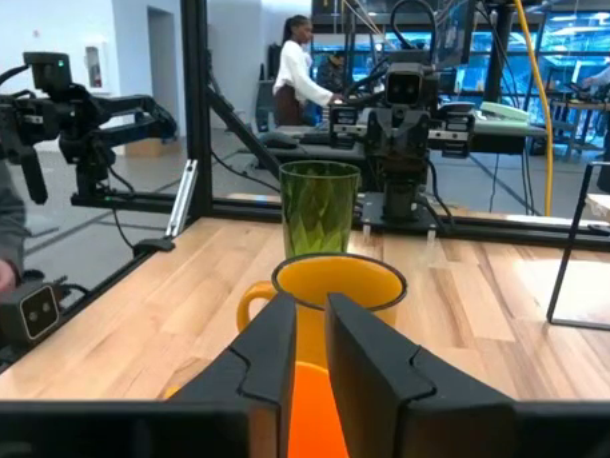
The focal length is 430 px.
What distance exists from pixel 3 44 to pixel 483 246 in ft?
17.322

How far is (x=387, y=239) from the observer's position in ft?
2.373

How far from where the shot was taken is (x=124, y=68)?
4.691 m

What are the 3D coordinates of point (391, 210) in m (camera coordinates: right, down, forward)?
(0.147, -0.032, 0.757)

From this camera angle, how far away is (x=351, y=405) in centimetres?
8.5

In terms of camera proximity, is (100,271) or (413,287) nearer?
(413,287)

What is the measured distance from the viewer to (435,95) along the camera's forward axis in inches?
22.73

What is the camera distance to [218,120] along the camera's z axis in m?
0.783

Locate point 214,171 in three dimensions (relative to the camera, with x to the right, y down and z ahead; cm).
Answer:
(-17.7, -11.1, 83.9)

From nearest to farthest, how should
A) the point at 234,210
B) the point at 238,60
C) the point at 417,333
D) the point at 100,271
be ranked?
the point at 417,333, the point at 100,271, the point at 234,210, the point at 238,60

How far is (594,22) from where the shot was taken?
4.824 meters

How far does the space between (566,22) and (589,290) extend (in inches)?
216.81

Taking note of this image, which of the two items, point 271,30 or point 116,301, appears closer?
point 116,301

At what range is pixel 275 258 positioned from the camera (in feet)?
2.085

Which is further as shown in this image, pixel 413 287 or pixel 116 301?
pixel 413 287

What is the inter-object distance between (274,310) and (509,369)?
1.300 feet

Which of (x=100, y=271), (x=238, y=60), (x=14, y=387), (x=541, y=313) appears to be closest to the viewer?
(x=14, y=387)

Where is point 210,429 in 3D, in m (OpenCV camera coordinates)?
(-0.008, 0.017, 0.035)

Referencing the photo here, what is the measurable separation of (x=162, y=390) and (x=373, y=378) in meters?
0.333

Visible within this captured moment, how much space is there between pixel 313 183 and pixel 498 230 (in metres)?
0.432

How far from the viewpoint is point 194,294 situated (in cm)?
52.1

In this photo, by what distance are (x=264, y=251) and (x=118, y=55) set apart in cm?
481.0

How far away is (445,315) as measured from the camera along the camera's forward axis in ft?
1.658
